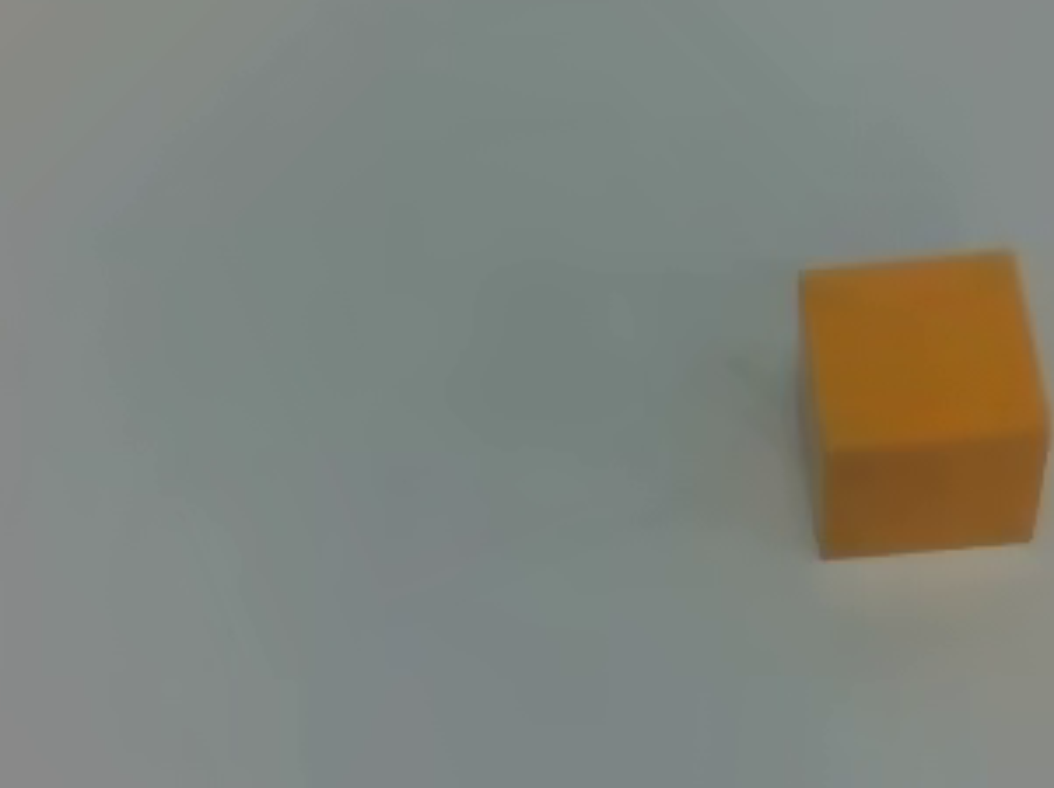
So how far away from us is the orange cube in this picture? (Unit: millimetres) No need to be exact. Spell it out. Three hundred sixty-four millimetres.
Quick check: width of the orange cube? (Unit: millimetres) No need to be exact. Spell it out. Forty-one millimetres.
